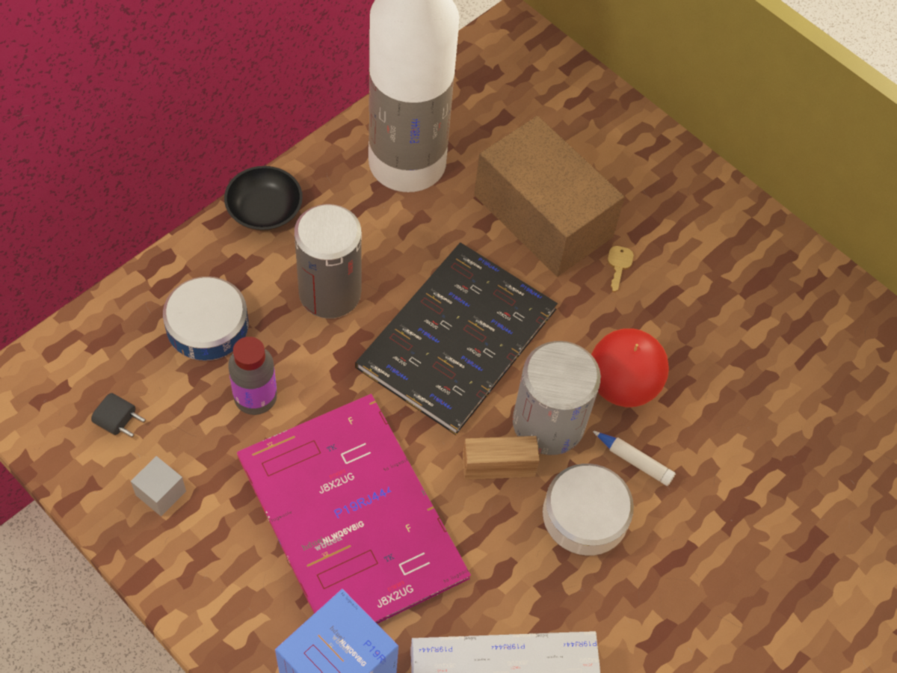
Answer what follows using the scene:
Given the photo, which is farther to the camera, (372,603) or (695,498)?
(695,498)

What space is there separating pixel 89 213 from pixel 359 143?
408mm

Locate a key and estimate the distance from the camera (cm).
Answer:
(619, 263), 148.2 cm

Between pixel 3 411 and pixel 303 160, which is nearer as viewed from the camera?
pixel 3 411

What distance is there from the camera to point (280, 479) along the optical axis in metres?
1.326

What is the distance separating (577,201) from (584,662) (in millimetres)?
480

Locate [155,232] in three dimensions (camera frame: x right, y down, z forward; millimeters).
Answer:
(-404, -144, 1876)

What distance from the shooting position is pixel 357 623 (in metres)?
1.076

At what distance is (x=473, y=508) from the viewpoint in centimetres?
133.4

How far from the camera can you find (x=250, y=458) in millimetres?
1335

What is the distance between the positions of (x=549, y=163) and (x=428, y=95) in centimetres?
15.8

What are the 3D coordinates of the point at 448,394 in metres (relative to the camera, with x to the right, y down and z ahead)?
(0.000, 0.059, 1.380)

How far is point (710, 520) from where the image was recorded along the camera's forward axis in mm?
1342

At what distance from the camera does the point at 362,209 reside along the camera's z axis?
1.503 meters

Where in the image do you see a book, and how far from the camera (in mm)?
[457, 337], 1413 mm

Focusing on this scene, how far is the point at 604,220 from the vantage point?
4.740 ft

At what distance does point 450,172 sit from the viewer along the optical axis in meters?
1.535

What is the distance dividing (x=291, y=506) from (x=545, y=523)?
0.808 feet

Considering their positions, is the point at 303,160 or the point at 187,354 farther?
the point at 303,160
